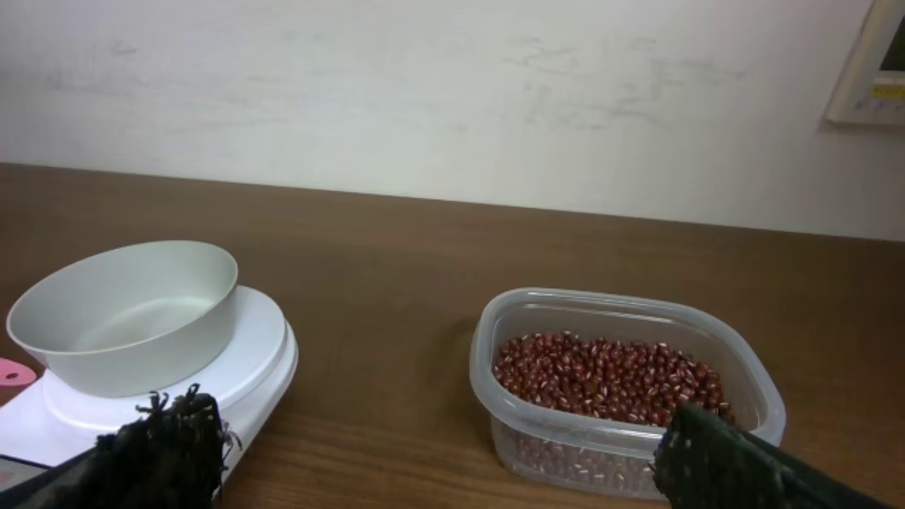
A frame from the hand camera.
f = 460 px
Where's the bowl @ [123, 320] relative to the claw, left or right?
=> Left
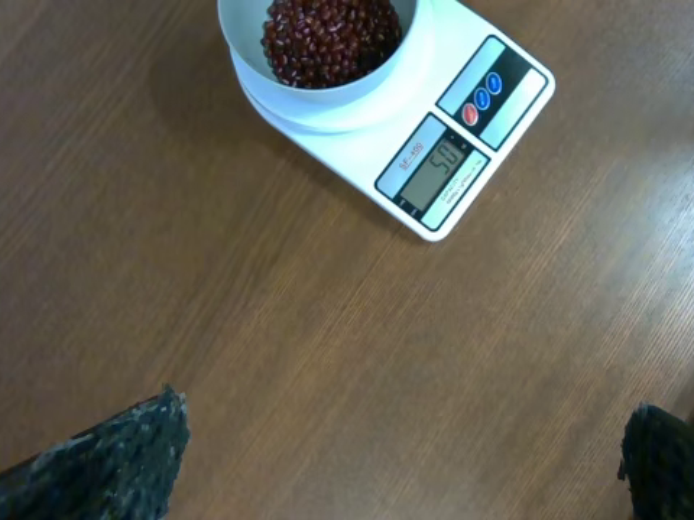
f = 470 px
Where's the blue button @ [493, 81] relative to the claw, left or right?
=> Right
